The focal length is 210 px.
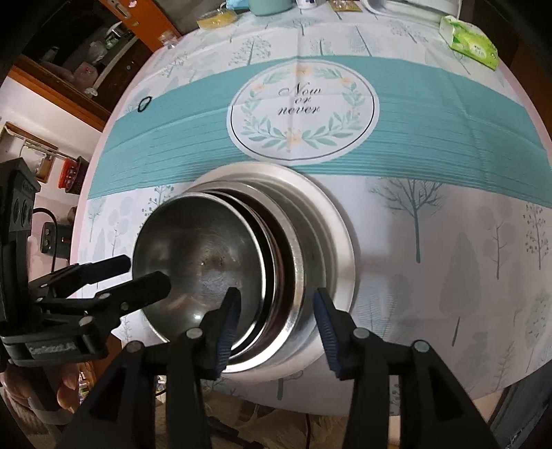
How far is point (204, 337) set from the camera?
2.89 inches

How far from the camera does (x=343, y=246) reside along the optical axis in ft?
0.560

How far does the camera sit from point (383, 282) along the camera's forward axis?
173 mm

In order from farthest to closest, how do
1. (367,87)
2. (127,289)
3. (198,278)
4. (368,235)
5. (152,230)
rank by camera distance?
(367,87) > (368,235) > (198,278) > (152,230) > (127,289)

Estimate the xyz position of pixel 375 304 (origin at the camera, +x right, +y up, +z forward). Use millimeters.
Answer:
(90, -61, 171)

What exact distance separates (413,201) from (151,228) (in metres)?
0.235

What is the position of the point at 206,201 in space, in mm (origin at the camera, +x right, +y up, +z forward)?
(-46, 24, 131)

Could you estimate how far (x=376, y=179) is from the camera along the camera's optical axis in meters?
0.189

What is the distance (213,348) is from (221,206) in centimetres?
8.9

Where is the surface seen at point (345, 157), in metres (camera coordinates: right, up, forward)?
(0.071, 0.084, 0.201)

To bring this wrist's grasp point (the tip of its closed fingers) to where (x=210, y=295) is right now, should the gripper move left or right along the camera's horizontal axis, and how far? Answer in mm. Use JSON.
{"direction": "left", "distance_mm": 56}

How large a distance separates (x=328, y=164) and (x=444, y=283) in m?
0.170

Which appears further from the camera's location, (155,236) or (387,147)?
(387,147)

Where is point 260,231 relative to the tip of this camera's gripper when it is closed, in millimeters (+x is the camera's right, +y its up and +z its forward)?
(-11, 40, -6)

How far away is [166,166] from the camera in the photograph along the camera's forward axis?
0.883 feet

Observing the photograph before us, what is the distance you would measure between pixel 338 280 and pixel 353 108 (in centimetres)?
19.9

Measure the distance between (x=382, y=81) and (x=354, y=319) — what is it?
29.8 centimetres

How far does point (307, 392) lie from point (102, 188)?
501 mm

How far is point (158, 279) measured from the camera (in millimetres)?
116

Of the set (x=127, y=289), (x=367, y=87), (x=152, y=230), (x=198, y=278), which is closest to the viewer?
(x=127, y=289)

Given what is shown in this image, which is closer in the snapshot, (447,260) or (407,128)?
(447,260)

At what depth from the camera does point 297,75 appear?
0.778 feet

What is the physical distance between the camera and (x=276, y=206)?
0.456ft

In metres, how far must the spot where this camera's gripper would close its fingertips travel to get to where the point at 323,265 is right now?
0.060

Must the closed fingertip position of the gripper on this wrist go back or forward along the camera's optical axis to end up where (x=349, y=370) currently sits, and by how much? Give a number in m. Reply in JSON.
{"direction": "back", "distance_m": 0.067}

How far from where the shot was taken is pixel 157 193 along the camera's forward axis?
265 mm

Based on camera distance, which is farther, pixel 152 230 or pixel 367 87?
pixel 367 87
